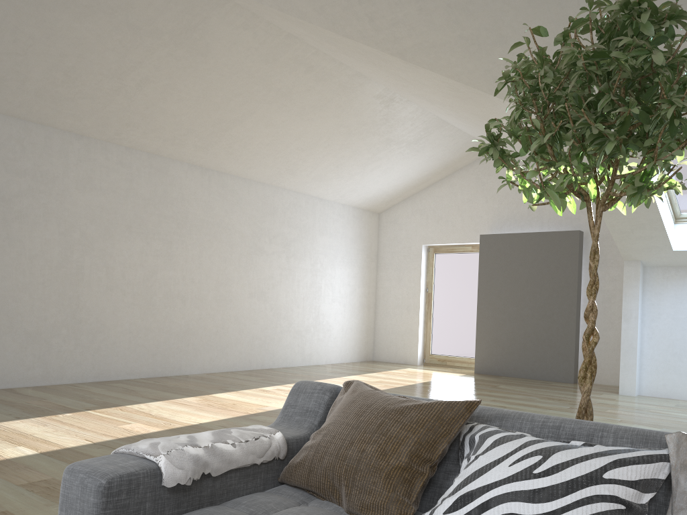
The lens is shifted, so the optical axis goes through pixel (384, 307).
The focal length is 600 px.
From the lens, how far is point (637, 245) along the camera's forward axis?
7204 millimetres

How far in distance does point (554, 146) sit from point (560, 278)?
7244 millimetres

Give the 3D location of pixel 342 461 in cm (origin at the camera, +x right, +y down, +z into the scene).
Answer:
(-12, 43, 166)

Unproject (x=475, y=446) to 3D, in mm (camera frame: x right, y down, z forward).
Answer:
(239, 368, 1572)

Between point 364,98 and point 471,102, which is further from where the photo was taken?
point 364,98

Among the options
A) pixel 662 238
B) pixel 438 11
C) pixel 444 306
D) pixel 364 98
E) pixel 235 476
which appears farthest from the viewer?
pixel 444 306

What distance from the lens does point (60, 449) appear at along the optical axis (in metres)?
3.74

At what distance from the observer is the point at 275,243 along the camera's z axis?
9.06m

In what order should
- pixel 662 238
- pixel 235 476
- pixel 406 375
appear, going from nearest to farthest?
pixel 235 476
pixel 662 238
pixel 406 375

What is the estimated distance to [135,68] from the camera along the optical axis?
586 cm

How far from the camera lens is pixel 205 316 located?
806cm

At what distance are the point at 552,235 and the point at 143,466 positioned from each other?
8174 mm

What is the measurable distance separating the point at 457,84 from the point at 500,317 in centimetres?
464

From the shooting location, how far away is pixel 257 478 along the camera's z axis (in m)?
1.79

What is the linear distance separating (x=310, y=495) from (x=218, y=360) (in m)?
6.83

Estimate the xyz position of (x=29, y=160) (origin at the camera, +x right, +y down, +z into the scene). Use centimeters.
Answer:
(-369, -152, 620)

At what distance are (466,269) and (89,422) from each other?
22.9 feet

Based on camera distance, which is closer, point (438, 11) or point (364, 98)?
point (438, 11)

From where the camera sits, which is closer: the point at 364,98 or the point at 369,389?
the point at 369,389

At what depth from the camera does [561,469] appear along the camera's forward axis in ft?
4.42

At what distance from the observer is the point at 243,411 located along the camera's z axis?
5342 millimetres

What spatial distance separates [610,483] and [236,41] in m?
5.80

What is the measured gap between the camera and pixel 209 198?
8056 millimetres
